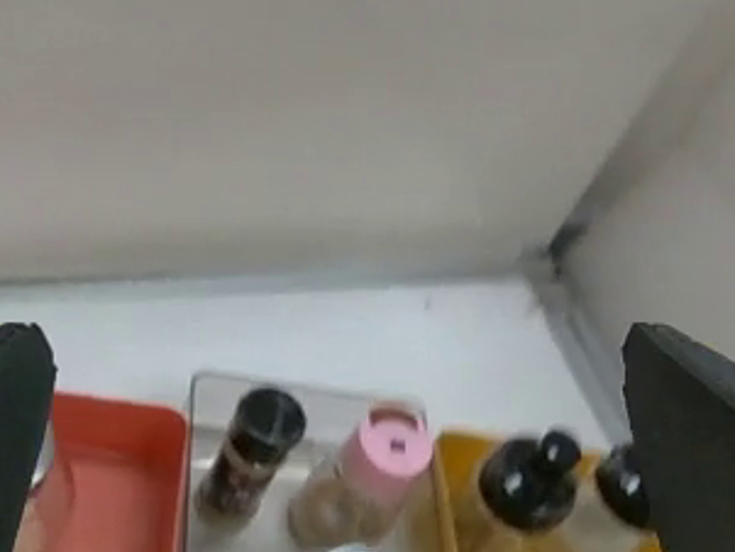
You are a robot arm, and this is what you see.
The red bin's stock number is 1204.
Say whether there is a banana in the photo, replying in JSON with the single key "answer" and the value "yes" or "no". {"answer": "no"}
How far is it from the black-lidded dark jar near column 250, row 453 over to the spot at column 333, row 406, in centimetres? Around 12.5 cm
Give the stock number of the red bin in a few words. 1204
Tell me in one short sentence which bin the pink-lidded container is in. The pink-lidded container is in the clear bin.
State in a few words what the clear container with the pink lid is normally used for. holding food, drink or seasoning
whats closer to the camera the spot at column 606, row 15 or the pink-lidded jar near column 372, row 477 The pink-lidded jar near column 372, row 477
